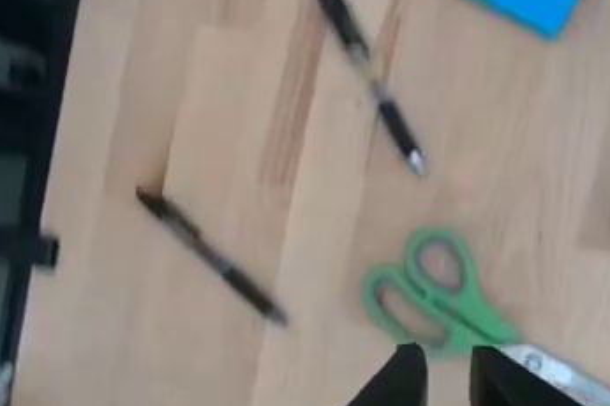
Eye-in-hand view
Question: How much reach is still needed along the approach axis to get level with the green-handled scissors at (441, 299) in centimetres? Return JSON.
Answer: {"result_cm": 23.9}

